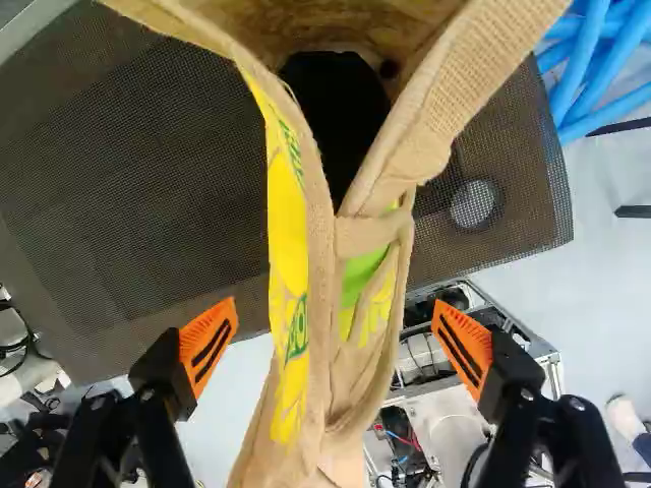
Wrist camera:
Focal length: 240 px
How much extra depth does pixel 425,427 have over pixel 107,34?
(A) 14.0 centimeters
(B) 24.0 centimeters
B
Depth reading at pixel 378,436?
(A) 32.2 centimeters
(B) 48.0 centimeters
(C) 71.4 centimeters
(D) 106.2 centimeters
C
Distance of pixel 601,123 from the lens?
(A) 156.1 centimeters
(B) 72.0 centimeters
B
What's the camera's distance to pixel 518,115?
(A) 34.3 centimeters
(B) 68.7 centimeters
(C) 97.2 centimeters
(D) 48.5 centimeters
A
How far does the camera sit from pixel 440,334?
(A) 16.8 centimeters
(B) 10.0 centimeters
A
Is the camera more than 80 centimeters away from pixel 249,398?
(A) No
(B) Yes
B
